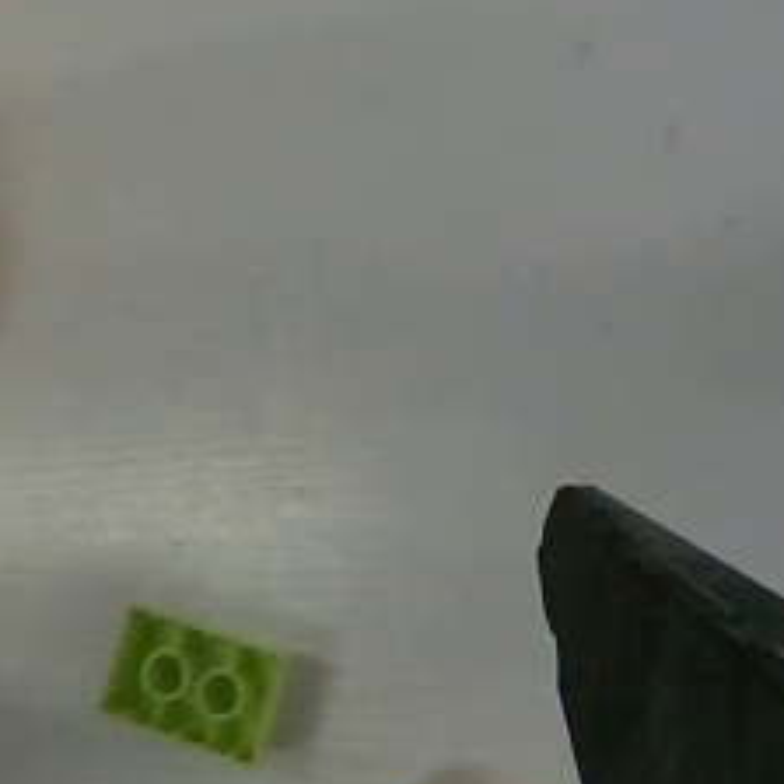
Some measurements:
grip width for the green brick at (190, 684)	2.9 centimetres.
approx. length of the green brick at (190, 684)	4.5 centimetres.
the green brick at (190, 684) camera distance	36.8 centimetres.
